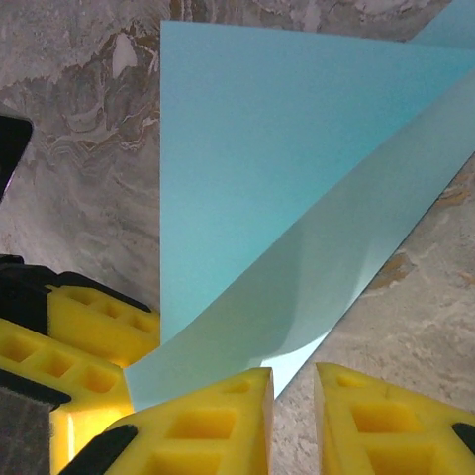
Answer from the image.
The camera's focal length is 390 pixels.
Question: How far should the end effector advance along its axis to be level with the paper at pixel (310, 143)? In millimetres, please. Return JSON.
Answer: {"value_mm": 35}

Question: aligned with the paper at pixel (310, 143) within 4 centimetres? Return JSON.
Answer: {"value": false}

